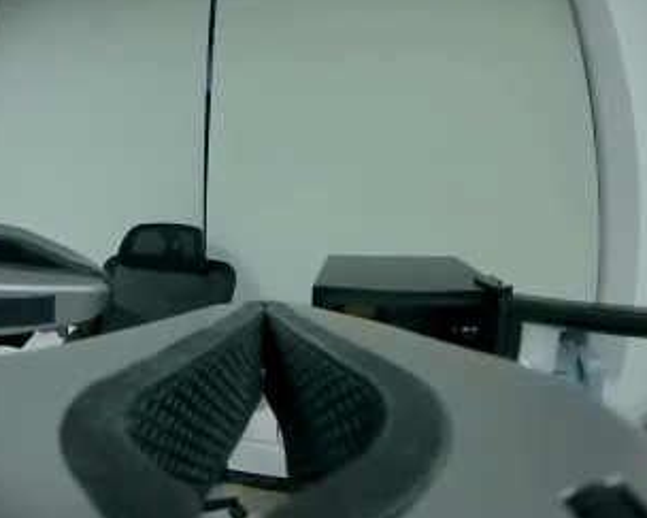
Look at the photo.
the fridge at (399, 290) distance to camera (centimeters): 67.9
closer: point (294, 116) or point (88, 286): point (88, 286)
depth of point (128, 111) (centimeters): 121.1
